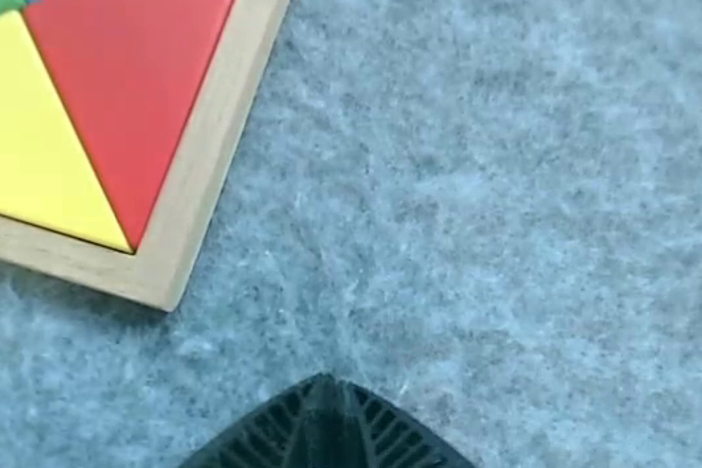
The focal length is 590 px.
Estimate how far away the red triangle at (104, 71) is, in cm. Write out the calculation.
Physical size ≈ 3.9 cm
Endpoints: (39, 46), (191, 105)
Size in pixels = √((191 − 39)² + (105 − 46)²) = 163 px
Depth = focal length × physical size / size in pixels = 590 × 3.9 / 163 = 14.1 cm
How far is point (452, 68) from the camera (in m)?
0.148
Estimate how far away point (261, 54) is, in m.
0.144
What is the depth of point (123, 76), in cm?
13.9
